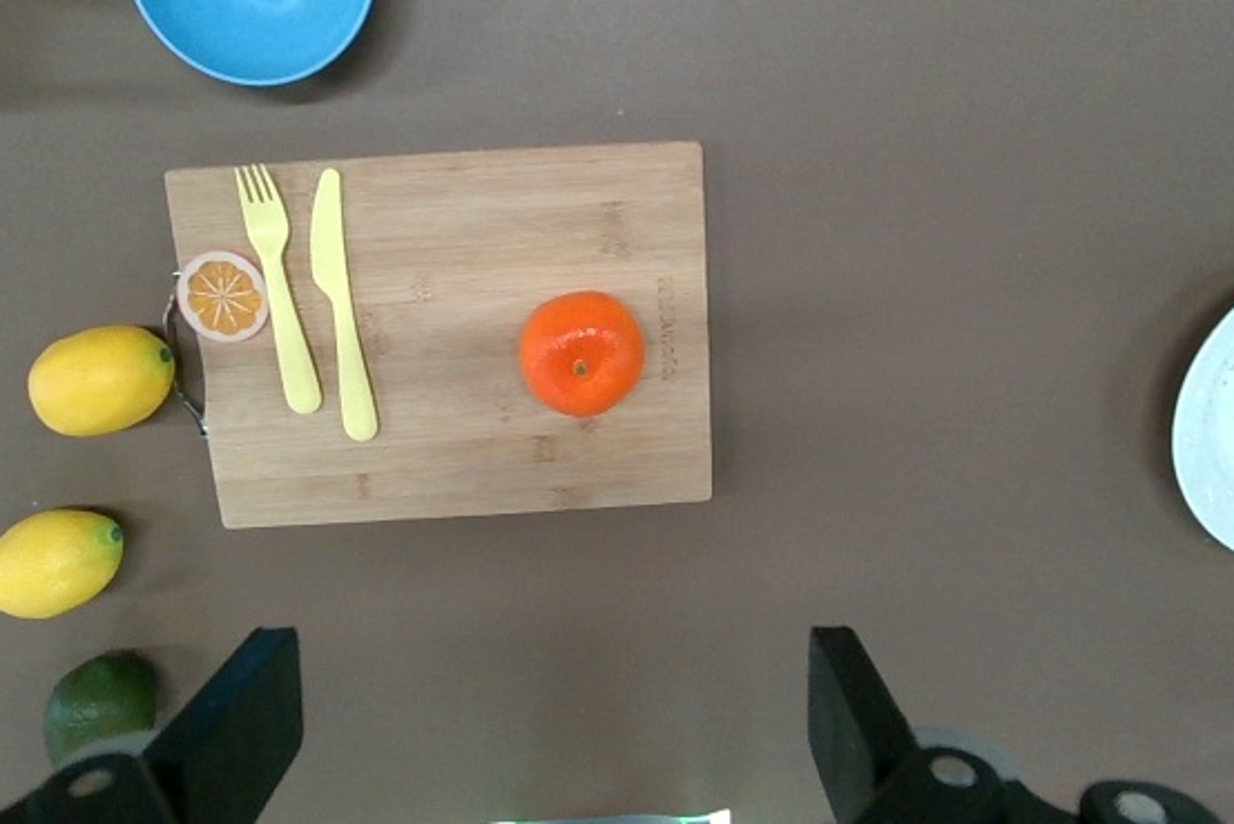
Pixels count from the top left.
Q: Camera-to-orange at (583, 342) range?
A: Roughly 49.8cm from the viewpoint.
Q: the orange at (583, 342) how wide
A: 7.5cm, roughly.
